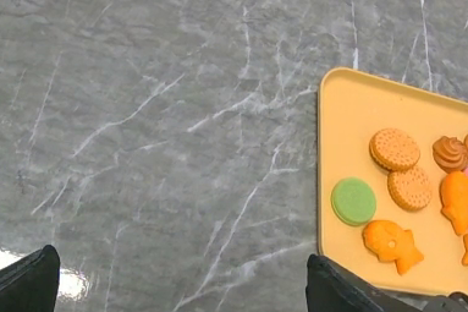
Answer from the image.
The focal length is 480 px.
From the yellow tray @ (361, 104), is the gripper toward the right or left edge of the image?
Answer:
left
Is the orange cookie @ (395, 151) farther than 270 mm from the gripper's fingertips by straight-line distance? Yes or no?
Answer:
yes
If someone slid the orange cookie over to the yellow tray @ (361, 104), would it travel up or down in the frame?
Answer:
up
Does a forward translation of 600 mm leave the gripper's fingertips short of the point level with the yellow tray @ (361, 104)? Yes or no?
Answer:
no
